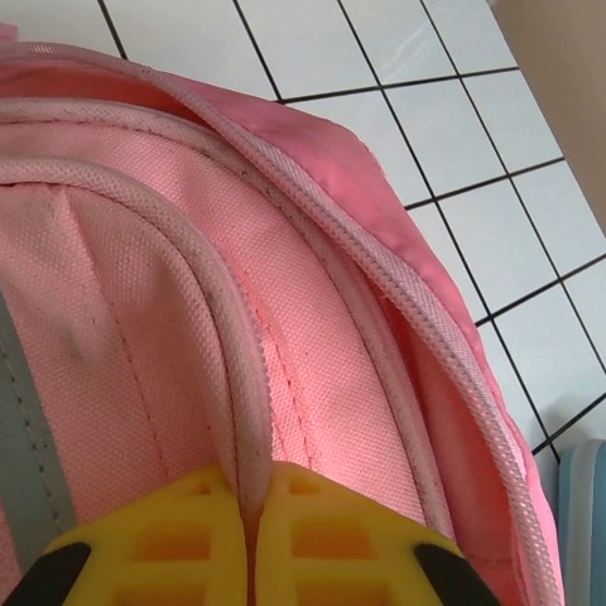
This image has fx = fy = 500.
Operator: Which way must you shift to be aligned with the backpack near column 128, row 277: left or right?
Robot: left
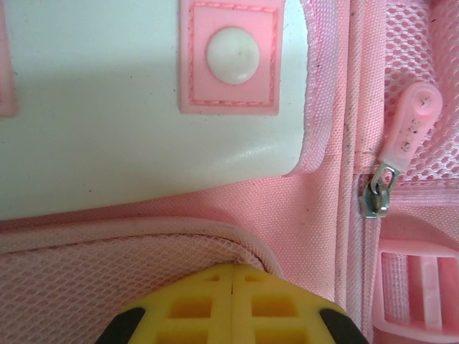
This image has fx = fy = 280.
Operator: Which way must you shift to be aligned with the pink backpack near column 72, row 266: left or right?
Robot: left
